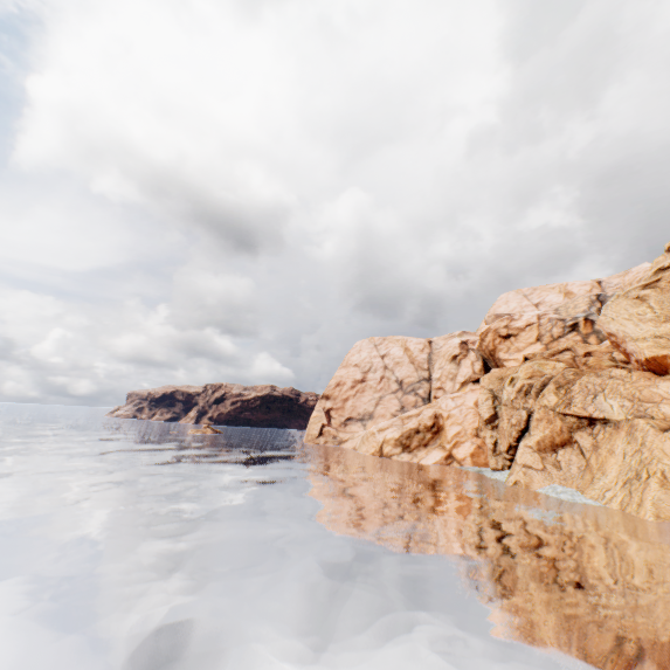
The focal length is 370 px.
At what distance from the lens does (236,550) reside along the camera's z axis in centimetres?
1846

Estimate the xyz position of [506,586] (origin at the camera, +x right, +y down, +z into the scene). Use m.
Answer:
(7.20, 10.57, 16.37)

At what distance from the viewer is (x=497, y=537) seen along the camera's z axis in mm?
23088

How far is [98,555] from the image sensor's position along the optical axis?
16.7 meters

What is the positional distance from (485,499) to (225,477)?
79.0 feet

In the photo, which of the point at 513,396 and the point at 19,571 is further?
the point at 513,396

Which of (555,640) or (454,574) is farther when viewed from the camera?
(454,574)

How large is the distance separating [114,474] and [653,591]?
128 ft

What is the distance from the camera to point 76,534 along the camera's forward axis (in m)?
19.0

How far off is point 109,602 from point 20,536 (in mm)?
9478

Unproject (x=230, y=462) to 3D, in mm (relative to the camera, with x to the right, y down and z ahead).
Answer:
(-13079, 15956, 47083)

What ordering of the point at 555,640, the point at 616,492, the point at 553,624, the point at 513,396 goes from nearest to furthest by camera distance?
1. the point at 555,640
2. the point at 553,624
3. the point at 616,492
4. the point at 513,396

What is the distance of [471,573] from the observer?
17.5 meters

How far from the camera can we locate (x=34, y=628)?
11263 mm

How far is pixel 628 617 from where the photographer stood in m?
14.4

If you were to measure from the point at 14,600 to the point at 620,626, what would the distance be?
68.4 feet

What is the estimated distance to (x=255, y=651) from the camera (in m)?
10.8

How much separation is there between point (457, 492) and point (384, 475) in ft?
32.2

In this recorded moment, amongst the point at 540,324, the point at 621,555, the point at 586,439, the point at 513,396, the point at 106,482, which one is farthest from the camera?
the point at 540,324

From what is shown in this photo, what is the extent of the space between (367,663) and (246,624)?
3.96 m

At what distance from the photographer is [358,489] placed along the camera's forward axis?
3505 cm

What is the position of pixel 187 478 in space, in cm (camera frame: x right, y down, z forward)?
(-1383, 1347, 3517)

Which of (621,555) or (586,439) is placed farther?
(586,439)
